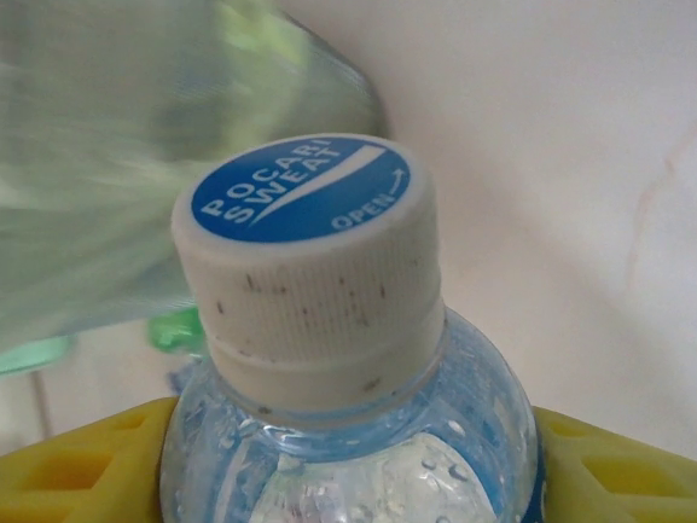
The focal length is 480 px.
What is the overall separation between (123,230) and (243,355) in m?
0.138

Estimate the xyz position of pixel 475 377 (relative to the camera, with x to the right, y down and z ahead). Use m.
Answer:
(0.022, 0.020, 0.082)

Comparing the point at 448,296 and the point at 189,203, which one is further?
the point at 448,296

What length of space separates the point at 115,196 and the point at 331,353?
0.410 feet

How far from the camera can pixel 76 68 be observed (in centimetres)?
14.5

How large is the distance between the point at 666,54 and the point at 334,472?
32.2 cm

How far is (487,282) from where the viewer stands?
1.123ft

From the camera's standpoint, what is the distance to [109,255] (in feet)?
0.607

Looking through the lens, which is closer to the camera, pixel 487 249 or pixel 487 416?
pixel 487 416

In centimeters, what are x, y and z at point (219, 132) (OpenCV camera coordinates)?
(-5.7, -5.7, 20.9)

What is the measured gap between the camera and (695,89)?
10.74 inches

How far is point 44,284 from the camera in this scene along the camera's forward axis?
0.543 ft

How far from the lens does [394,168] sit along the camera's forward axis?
2.90 inches

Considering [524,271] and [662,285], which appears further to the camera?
[524,271]

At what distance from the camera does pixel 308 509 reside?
7.0cm

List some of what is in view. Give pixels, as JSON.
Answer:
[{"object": "clear Pocari Sweat bottle", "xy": [348, 453]}]

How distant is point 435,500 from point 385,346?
25mm

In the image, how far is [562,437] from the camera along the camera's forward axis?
0.076 m
